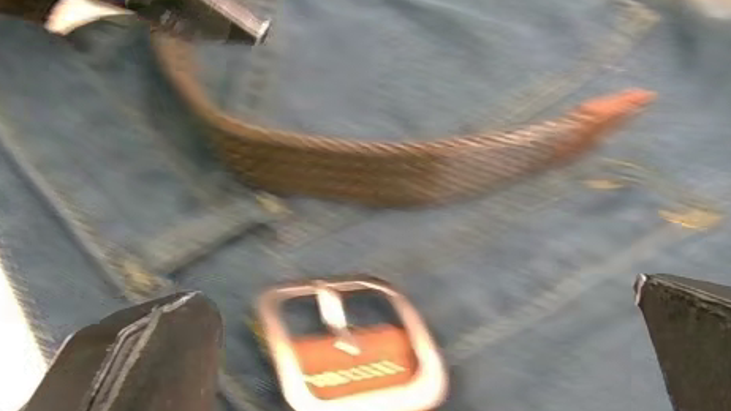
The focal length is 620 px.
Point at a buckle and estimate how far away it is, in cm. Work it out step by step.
Location: (426, 392)
Edges: (275, 365), (428, 331)
Size in the image = √((428 - 275)² + (365 - 331)²) = 157 px
True size ≈ 4.2 cm
Depth = focal length · true size / size in the image = 620 · 4.2 / 157 = 16.6 cm
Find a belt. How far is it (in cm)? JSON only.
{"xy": [372, 173], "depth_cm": 19.2}
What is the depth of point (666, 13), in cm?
25.9
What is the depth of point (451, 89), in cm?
23.9
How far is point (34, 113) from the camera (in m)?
0.20
